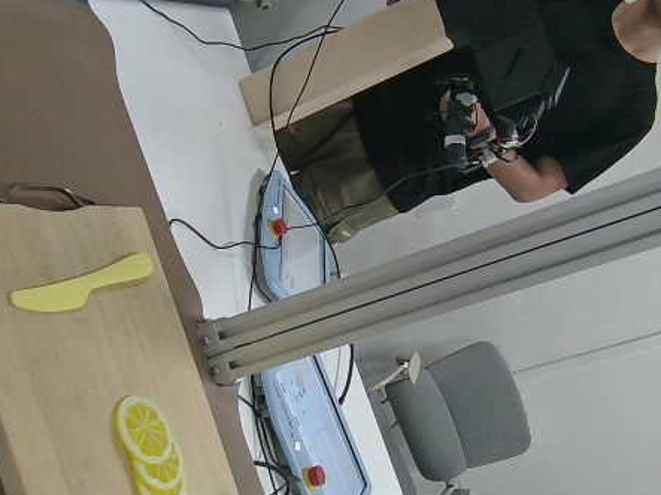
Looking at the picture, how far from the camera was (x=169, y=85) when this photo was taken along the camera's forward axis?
1080mm

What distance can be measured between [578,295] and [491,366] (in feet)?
1.304

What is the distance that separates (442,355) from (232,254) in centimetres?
167.0

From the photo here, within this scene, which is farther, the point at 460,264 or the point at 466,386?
the point at 466,386

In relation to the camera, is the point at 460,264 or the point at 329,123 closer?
the point at 460,264

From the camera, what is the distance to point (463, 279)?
2.019 ft

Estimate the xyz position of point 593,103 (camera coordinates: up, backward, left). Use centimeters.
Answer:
(31.2, -153.1, -57.0)

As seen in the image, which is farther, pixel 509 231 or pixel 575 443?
pixel 575 443

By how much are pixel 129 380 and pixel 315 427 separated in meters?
0.556

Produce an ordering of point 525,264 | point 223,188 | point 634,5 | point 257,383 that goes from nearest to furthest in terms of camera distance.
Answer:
point 525,264, point 257,383, point 223,188, point 634,5

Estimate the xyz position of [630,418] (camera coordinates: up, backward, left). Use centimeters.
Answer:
(-60.1, -241.5, -105.3)

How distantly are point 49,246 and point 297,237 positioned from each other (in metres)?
0.748

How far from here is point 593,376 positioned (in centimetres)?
244.0

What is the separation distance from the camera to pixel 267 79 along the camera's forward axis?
1.322m

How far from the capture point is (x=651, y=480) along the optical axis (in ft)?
7.928

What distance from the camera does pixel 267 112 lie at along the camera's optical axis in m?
1.326

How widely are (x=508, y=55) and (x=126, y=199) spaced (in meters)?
0.768

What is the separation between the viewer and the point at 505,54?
119.1 centimetres

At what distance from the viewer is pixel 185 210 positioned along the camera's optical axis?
98.9 centimetres

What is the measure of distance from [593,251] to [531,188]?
1087 millimetres

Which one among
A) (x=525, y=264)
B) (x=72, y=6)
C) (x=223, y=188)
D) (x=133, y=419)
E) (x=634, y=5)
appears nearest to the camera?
(x=133, y=419)

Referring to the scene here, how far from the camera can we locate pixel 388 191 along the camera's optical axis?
167.0 centimetres

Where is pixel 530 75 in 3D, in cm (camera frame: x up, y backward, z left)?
(28.8, -118.0, -33.4)
